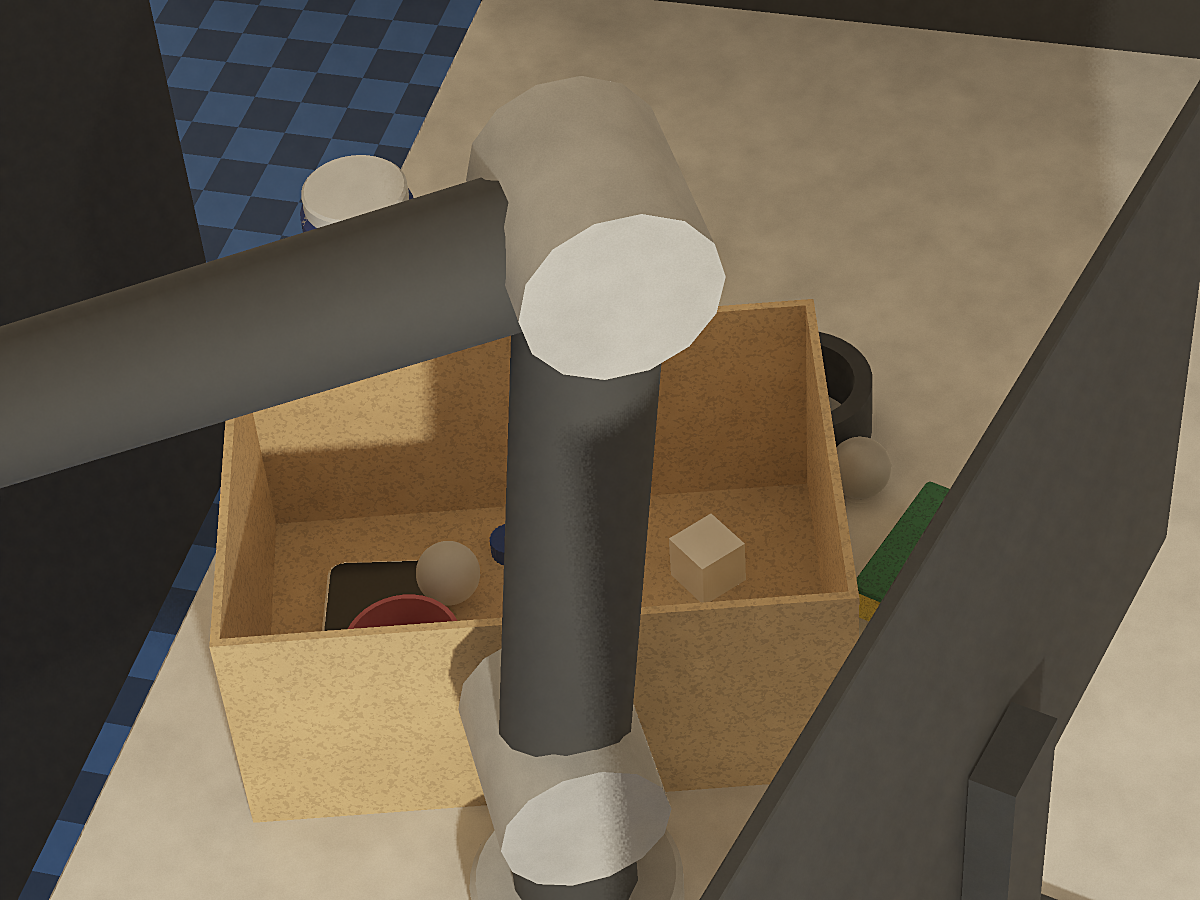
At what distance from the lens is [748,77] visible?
2.20 metres

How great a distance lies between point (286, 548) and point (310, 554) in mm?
18

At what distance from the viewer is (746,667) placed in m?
1.62

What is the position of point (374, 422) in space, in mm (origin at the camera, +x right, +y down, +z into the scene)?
(-151, -18, 1815)

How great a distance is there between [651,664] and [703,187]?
60.0cm

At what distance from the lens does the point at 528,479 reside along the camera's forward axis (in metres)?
1.35

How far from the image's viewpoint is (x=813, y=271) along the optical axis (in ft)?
6.67

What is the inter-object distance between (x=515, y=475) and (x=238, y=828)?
17.63 inches

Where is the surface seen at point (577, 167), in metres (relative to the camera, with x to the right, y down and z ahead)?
(-0.010, -0.128, 1.228)

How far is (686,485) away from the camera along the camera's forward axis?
1872mm

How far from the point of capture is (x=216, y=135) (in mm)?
3222

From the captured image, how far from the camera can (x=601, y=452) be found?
1324mm

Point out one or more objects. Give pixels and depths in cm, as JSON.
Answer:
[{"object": "cube", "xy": [707, 559], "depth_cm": 178.4}]

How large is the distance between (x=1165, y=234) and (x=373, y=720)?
0.57m

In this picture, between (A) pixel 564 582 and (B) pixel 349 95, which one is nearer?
(A) pixel 564 582

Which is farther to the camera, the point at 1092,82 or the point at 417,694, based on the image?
the point at 1092,82

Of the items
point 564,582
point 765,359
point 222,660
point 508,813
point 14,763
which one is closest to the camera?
point 564,582

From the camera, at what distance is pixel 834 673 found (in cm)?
162.6
